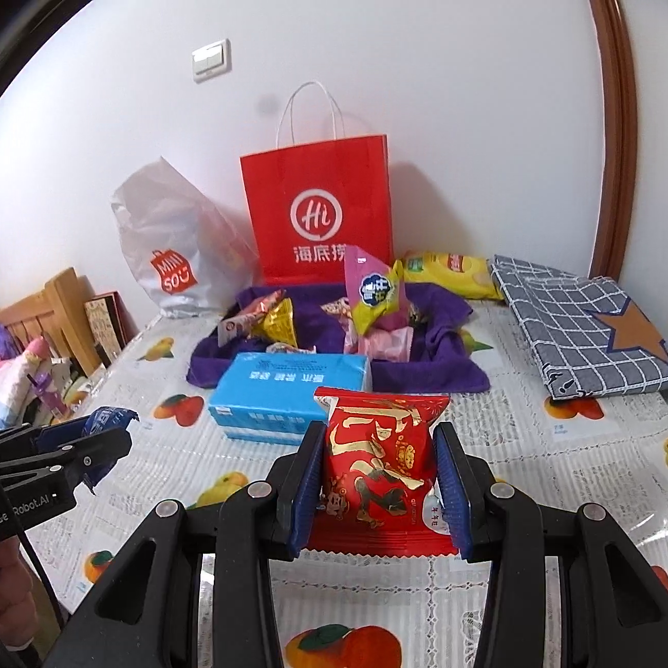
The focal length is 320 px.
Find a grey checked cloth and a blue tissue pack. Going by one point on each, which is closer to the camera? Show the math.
Grey checked cloth: pixel (593, 341), depth ≈ 38.1 cm
Blue tissue pack: pixel (261, 400), depth ≈ 28.0 cm
Depths: 28.0 < 38.1
Closer: blue tissue pack
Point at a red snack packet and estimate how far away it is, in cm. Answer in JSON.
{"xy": [378, 453], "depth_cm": 10.1}
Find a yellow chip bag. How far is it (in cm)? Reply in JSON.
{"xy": [464, 274], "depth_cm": 52.3}
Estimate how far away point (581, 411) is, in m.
0.308
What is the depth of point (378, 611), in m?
0.172
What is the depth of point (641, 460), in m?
0.241
